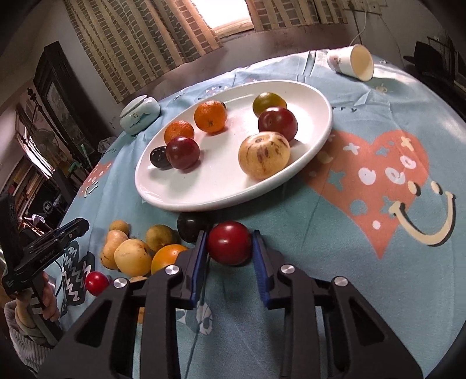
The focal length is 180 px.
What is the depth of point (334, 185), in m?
0.130
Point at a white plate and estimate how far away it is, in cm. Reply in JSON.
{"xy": [217, 183], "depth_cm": 17.9}
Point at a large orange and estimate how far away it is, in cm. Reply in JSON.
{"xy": [211, 116], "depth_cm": 22.4}
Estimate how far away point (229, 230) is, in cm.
11.6
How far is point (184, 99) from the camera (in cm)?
44.0
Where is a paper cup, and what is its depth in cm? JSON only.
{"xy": [351, 61], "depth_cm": 19.2}
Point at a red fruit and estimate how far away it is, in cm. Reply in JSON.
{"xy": [229, 241], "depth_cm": 11.2}
